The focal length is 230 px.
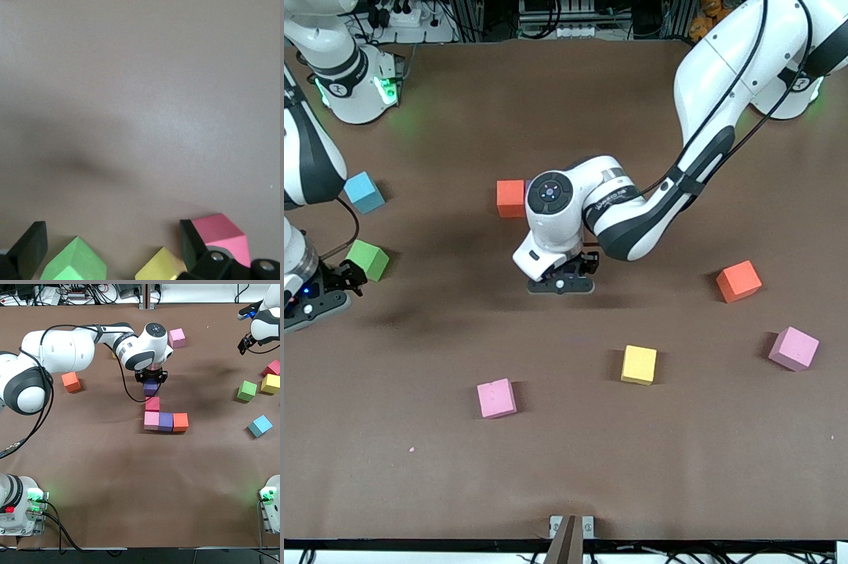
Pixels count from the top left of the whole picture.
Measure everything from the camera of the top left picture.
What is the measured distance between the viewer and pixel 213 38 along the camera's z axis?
28.8cm

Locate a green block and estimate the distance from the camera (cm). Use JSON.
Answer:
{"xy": [74, 265], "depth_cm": 24.8}

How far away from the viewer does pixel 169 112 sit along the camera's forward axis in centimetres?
29.2

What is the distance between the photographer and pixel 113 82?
0.920 ft

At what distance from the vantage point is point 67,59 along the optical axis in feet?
0.891

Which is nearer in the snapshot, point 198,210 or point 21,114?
point 21,114

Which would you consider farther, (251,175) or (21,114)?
(251,175)

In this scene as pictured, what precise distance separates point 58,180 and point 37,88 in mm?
119

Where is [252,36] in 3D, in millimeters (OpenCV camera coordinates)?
(143, -132, 293)

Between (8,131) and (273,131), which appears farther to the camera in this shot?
(273,131)

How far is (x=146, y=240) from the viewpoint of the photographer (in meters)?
0.305

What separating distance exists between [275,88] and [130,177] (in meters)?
0.224

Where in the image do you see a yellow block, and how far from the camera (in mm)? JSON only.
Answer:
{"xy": [160, 267], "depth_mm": 281}

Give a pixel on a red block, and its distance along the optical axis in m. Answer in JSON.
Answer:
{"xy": [224, 236], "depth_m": 0.261}

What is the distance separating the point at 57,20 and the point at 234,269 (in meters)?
0.296

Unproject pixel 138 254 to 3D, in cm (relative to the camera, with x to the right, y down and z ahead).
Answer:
(-0.1, 15.6, 30.6)

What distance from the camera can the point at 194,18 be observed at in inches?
11.16

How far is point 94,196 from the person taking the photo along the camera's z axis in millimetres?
292

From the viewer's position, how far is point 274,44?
0.976 ft

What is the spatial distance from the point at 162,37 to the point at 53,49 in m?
0.135
